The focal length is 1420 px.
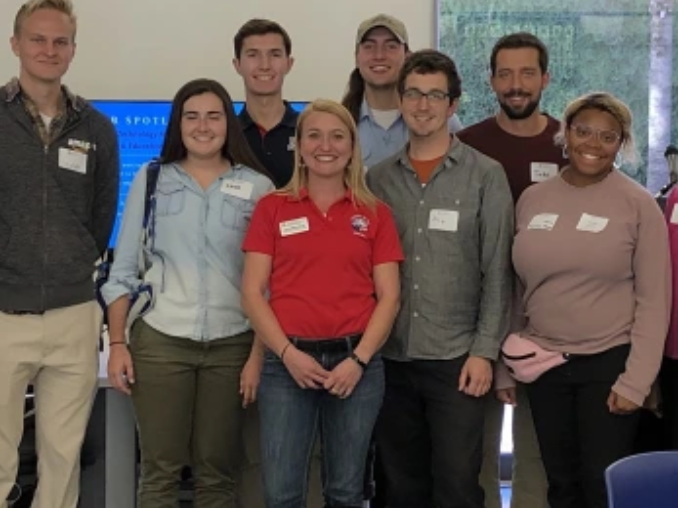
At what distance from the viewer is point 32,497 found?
4.33m

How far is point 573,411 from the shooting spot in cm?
358

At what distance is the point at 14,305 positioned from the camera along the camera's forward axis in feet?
12.1

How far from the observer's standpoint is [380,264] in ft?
11.6

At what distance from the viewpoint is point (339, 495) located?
12.0 feet

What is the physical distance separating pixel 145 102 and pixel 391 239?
2143 millimetres

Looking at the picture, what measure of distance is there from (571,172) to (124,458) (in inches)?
65.7

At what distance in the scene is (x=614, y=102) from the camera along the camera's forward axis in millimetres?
3498

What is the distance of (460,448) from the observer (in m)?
3.64

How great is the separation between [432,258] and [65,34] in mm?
1125

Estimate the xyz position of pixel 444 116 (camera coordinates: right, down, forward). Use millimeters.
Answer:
(270, -351, 3598)

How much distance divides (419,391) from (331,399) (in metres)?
0.24

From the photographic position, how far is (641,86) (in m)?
5.70

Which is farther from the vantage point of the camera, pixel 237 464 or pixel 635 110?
pixel 635 110

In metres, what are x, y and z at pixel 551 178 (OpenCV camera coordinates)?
(0.55, -0.19, 3.64)

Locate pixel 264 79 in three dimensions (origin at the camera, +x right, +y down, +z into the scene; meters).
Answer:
(-0.21, -0.49, 4.00)

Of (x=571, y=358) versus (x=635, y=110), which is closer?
(x=571, y=358)

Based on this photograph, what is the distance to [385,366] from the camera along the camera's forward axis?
3706mm

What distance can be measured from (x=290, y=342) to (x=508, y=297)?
0.58 meters

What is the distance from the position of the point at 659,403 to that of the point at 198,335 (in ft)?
3.94

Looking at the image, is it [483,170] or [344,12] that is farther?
[344,12]
